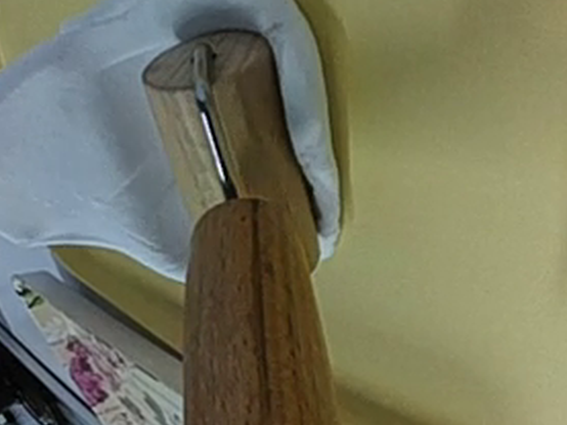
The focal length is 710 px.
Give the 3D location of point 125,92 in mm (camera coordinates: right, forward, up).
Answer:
(-36, 155, 27)

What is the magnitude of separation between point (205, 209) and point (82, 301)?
0.724 ft

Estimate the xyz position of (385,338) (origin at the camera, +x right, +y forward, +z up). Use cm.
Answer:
(2.9, 20.2, -3.7)

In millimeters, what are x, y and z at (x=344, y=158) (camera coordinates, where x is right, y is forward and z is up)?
(15, 173, 13)

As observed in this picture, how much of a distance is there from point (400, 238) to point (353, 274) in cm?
2.6

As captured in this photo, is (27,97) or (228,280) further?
(27,97)

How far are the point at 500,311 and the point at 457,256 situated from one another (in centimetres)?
1.7

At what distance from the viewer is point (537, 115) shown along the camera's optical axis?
0.128 m

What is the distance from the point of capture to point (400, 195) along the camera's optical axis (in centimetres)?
16.6

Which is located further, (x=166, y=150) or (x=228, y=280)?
(x=166, y=150)

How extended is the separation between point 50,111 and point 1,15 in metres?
0.152

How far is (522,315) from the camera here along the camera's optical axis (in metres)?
0.158

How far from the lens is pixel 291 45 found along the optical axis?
146 mm

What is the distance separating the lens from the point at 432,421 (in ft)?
0.685

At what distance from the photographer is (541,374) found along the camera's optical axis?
16.5 centimetres

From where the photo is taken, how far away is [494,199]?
146 millimetres

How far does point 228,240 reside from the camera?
124mm

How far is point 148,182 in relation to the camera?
158 millimetres

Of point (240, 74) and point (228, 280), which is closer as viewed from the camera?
point (228, 280)

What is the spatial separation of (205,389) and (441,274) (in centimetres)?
8.6

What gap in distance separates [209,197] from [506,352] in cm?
8.5
